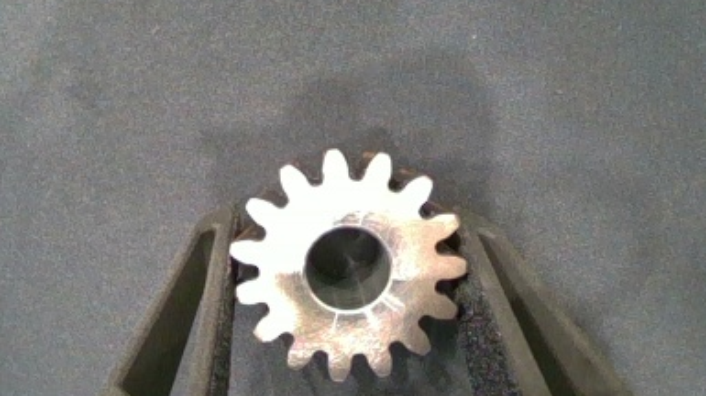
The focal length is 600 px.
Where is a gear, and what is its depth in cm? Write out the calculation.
Location: (354, 266)
Opposite edges: (334, 149), (360, 353)
Size in the image = √((360 - 334)² + (353 - 149)²) = 206 px
Physical size ≈ 3.8 cm
Depth = focal length · physical size / size in the image = 600 · 3.8 / 206 = 11.1 cm
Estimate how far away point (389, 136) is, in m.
0.12
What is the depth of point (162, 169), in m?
0.13
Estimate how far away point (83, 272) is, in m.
0.13
